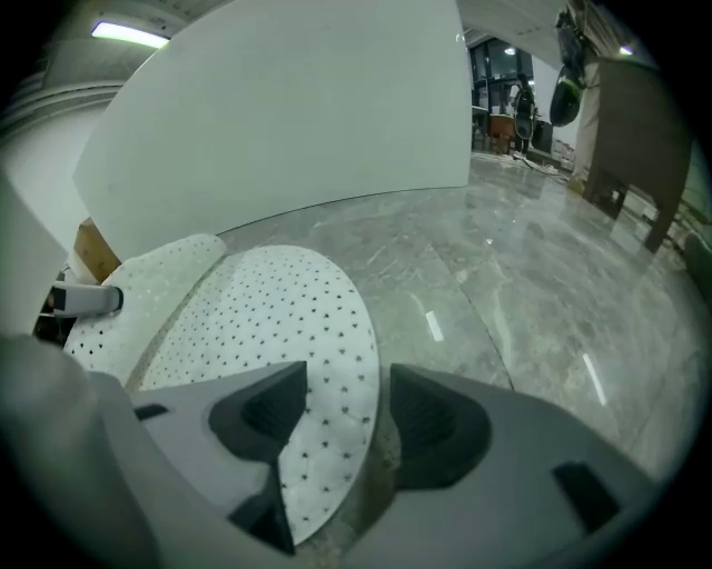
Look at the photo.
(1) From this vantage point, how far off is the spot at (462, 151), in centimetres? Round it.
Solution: 29
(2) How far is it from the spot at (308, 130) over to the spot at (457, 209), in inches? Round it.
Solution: 13
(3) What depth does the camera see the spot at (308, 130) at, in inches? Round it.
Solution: 10
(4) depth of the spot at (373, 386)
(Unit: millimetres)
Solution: 97
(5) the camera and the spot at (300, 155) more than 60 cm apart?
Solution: No
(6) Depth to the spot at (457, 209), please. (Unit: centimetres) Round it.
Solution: 26
